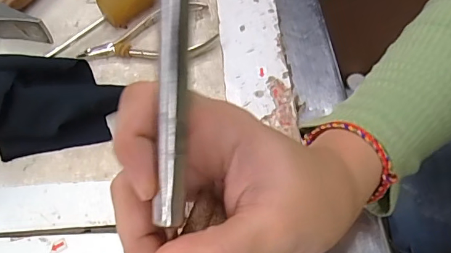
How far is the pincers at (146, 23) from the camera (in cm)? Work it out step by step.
Endpoints: (96, 59), (218, 32)
True size ~ 9.3 cm
Size in the image = sqrt((218 - 96)**2 + (59 - 32)**2) = 125 px
Focal length ~ 420 px
Depth = focal length * true size / size in the image = 420 * 9.3 / 125 = 31.2 cm
